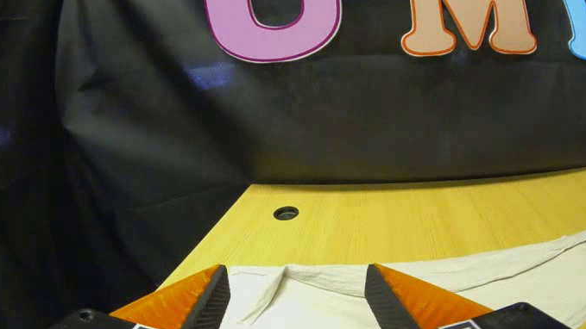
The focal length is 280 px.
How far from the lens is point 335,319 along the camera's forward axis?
10.94 inches

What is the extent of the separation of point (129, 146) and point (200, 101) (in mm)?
233

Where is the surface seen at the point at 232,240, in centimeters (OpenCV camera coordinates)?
(-11.1, 16.0, 48.3)

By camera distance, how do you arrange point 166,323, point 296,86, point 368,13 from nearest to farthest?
point 166,323 < point 368,13 < point 296,86

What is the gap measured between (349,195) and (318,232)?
0.449 ft

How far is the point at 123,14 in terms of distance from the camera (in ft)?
1.43

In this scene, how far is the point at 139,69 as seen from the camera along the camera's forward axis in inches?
19.79

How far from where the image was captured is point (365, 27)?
1.336ft

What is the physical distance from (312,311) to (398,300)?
0.792 ft

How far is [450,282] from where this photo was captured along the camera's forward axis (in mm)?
292

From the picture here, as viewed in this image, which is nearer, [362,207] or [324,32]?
[324,32]

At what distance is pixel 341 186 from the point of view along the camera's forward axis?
619 millimetres

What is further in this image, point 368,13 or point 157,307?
point 368,13

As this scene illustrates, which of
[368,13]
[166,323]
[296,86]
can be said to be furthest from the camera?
[296,86]

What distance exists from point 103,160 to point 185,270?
421mm

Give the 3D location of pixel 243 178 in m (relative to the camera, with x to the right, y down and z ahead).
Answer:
(-0.119, 0.040, 0.660)

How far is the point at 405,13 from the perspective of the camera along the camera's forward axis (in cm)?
37.8

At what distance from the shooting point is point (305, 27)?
0.42m

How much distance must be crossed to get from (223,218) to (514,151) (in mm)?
661

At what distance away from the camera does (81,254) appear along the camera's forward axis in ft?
1.79

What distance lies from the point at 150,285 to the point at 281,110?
2.446 feet

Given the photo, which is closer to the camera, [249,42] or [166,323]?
[166,323]

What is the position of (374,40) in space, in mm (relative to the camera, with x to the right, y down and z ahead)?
(140, -242, 418)
